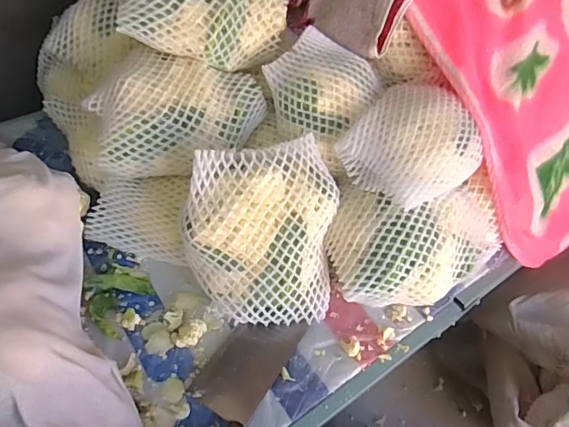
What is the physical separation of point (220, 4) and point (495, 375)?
85.0 centimetres

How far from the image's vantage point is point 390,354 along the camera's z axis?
60.6cm

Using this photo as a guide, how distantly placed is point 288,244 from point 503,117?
15.35 inches

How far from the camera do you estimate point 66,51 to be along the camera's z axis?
28.98 inches

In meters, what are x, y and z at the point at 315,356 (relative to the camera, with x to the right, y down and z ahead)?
(0.041, 0.189, 0.595)

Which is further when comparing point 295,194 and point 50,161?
point 50,161

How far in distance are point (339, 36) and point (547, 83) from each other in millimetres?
337

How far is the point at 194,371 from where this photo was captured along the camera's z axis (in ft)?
1.87

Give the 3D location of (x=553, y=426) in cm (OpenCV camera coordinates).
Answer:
(48.0, 38.0, 80.4)

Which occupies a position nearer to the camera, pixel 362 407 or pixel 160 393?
pixel 160 393

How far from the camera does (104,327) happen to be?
59.5 centimetres

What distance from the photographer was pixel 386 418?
93.7 cm

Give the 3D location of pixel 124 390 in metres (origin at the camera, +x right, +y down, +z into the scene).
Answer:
(-0.181, 0.201, 0.511)

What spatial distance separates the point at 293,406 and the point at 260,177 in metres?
0.28

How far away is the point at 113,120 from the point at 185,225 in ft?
0.58

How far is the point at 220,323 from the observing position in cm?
61.5

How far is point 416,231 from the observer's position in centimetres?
58.7

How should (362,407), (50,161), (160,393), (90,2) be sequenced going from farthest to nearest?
(362,407), (50,161), (90,2), (160,393)

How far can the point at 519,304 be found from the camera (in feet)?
2.93

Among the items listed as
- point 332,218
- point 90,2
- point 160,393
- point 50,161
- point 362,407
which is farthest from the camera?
point 362,407

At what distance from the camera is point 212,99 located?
63.5cm

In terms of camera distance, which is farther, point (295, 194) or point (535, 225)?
point (535, 225)

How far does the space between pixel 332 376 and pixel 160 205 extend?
335mm
